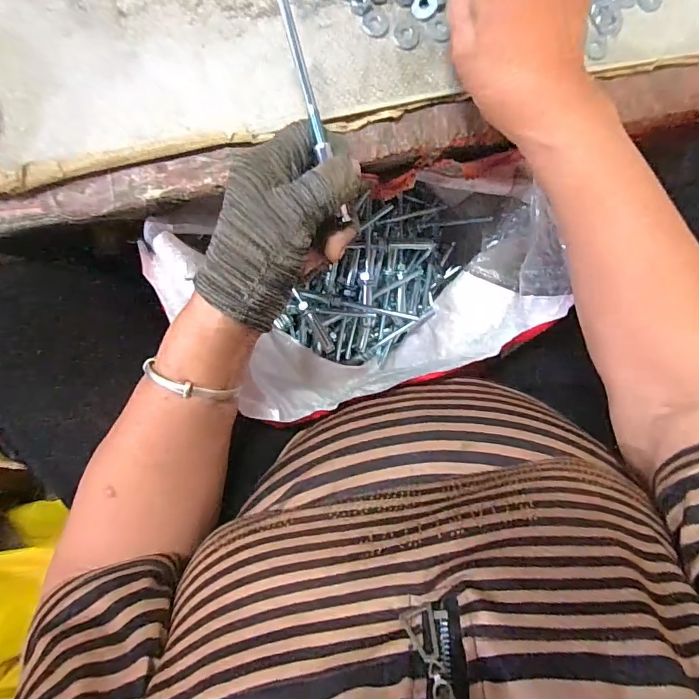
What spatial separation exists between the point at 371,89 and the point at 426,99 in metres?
0.04

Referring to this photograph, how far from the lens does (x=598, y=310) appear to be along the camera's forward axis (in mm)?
308

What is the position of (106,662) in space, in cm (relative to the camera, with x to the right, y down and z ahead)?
(-12.2, 15.6, 22.6)

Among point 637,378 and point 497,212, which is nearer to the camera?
point 637,378

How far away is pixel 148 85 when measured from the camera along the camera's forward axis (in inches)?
11.74

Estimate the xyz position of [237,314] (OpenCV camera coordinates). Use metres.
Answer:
(-0.065, -0.020, 0.263)

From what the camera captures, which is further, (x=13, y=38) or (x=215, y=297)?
(x=13, y=38)

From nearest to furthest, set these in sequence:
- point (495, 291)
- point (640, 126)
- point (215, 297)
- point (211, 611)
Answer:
point (211, 611) < point (215, 297) < point (640, 126) < point (495, 291)

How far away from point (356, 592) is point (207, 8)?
37.3 centimetres

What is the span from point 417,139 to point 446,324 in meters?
0.22

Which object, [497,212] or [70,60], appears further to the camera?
[497,212]

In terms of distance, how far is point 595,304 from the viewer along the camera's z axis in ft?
1.01

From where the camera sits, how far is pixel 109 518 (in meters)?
0.28

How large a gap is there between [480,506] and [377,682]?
0.09 m

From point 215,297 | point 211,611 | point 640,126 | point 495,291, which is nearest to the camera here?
point 211,611

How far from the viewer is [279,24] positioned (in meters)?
0.31

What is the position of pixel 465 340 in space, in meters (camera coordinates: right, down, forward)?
(0.124, -0.010, 0.483)

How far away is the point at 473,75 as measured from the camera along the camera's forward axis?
277mm

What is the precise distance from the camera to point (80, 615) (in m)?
0.25

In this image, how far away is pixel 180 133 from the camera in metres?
0.31

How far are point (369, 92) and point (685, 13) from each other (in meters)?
0.25

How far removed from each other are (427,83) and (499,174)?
0.11m

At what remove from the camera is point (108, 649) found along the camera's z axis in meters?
0.23
